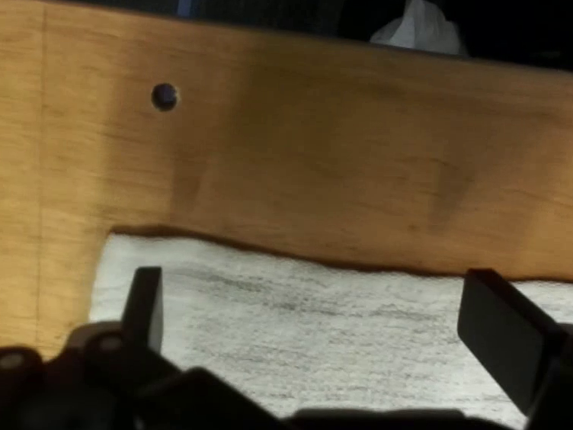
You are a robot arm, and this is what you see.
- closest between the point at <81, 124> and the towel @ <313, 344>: point at <81, 124>
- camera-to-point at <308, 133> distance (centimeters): 19.3
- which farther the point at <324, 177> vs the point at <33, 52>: point at <324, 177>
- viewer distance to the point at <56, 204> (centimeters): 19.2
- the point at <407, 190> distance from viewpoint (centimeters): 20.4
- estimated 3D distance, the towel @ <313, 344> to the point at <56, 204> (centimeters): 11.2
